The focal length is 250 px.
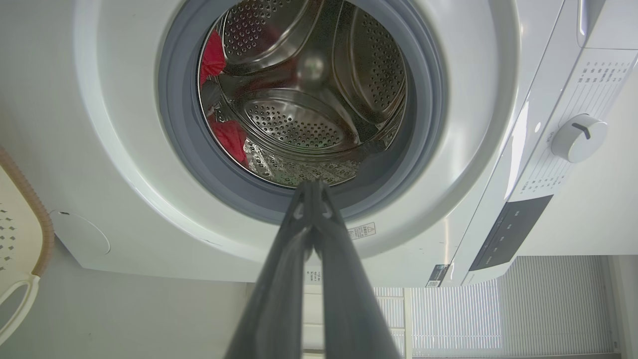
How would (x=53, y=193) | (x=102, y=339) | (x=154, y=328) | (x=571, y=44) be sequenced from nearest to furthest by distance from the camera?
(x=571, y=44) < (x=53, y=193) < (x=102, y=339) < (x=154, y=328)

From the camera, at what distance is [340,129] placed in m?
0.730

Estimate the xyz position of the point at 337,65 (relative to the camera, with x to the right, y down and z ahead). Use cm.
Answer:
(5.1, -27.2, 61.7)

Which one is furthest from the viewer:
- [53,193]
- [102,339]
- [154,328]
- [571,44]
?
[154,328]

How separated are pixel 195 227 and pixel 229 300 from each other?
107.0 cm

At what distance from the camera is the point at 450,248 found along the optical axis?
15.29 inches

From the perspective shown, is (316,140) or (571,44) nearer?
(571,44)

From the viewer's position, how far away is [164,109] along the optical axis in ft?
1.003

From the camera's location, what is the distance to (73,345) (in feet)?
1.564

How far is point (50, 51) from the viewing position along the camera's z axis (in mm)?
254

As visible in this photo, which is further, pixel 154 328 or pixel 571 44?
pixel 154 328

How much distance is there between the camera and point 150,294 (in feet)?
2.354

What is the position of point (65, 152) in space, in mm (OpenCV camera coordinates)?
(-345, -28, 325)

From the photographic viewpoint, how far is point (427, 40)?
0.246 metres

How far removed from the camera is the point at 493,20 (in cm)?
23.1

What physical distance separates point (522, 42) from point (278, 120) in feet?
1.890

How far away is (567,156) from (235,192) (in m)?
0.439

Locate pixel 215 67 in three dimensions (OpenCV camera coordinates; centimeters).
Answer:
(-19.6, -20.6, 47.5)

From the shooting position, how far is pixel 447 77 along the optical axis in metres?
0.268

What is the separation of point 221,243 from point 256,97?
16.87 inches

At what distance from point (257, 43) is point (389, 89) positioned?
1.153ft

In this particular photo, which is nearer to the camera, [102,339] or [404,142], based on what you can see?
[404,142]

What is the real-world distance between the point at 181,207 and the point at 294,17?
0.486m
